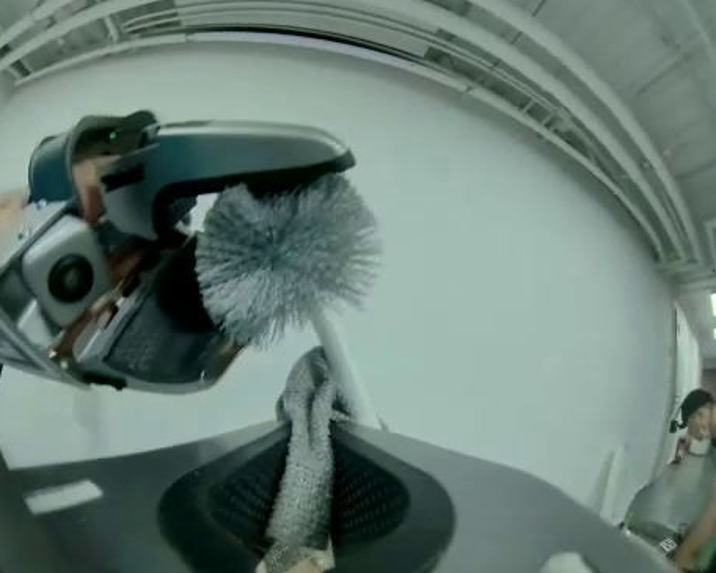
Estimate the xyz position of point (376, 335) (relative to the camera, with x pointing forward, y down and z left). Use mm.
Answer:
(668, 138, -53)

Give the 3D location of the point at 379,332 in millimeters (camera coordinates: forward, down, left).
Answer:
(673, 129, -62)

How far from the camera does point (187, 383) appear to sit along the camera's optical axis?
9.7 centimetres

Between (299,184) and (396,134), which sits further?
(396,134)

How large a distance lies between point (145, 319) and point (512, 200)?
1245mm

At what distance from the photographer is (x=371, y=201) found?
0.757m

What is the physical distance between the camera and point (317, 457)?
66mm

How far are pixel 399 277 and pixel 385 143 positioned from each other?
0.516 m

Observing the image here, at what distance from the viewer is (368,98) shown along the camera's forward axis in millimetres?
869

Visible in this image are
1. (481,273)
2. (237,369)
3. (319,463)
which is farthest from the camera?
(481,273)

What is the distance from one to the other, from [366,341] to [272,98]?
3.154ft

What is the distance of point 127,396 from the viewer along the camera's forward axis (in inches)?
16.86

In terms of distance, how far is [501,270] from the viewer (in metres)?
0.856

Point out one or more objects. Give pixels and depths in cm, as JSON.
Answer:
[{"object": "limp cloth", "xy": [300, 471], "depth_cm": 6.2}]

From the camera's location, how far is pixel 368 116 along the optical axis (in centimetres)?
84.2

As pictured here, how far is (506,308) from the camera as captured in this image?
827 millimetres

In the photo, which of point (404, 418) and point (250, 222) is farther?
point (404, 418)

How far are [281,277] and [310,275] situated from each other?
13 mm
